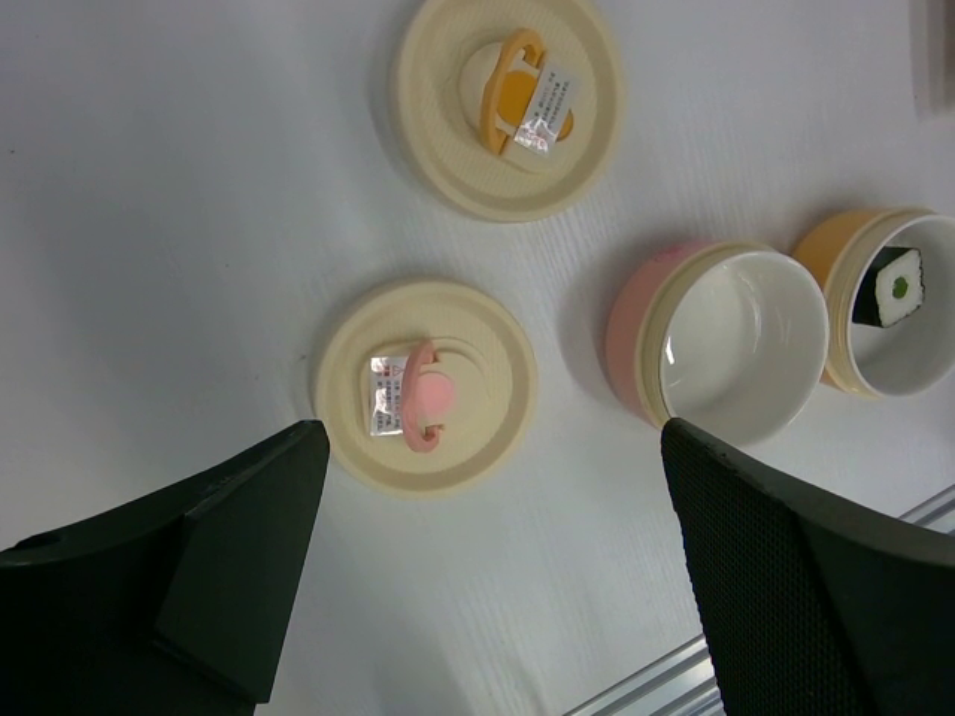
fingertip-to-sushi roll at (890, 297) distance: 322 mm
